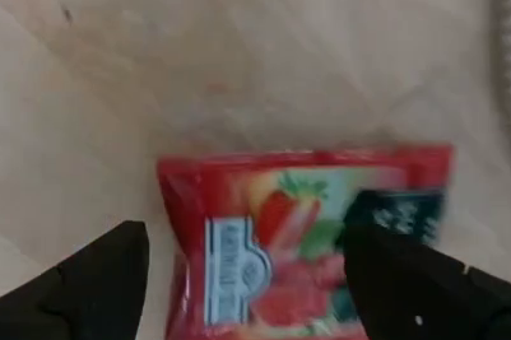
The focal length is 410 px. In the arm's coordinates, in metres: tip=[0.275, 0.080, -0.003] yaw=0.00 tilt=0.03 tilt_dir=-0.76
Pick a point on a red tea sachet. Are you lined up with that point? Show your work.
Red tea sachet: pixel (303, 243)
Spot straight below the gripper: (246, 229)
Error right in the picture ≈ 0.016 m
Error up in the picture ≈ -0.005 m
Picture right, in the arm's axes = (cos(yaw), sin(yaw)) = (cos(0.00), sin(0.00)) = (1.000, 0.000)
Picture up, in the arm's axes = (-sin(yaw), cos(yaw)) = (0.000, 1.000)
Move = error right * picture right + error up * picture up = 0.016 * (1.000, 0.000) + (-0.005) * (0.000, 1.000) = (0.016, -0.005) m
New position = tip + move = (0.275, 0.080) + (0.016, -0.005) = (0.291, 0.075) m
Length of the move = sqrt(0.016^2 + (-0.005)^2) = 0.017 m
Lined up (within 0.02 m)? 0.017 < 0.02, so yes
